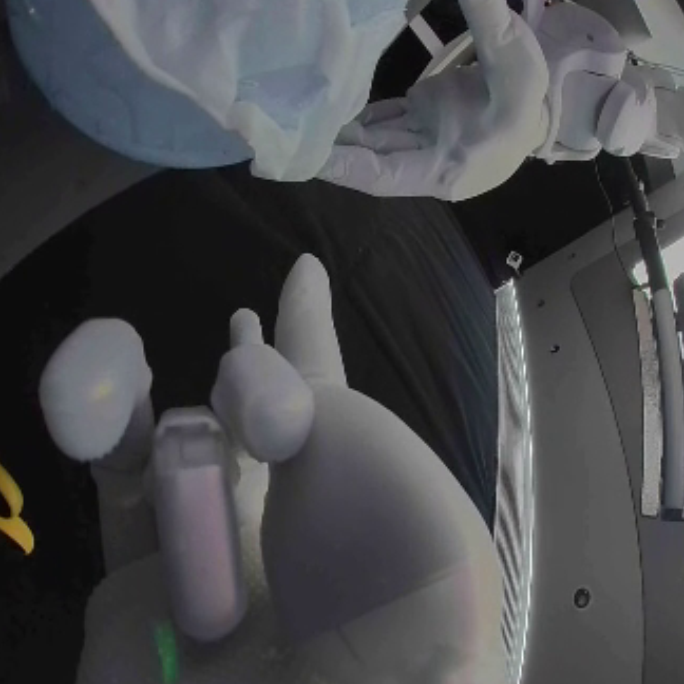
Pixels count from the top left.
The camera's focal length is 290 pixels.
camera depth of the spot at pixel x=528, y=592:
85.6 centimetres.
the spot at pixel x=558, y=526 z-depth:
96.3 centimetres.
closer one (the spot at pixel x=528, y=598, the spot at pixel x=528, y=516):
The spot at pixel x=528, y=598.
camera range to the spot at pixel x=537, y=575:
88.4 centimetres.
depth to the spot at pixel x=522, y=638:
73.5 centimetres.
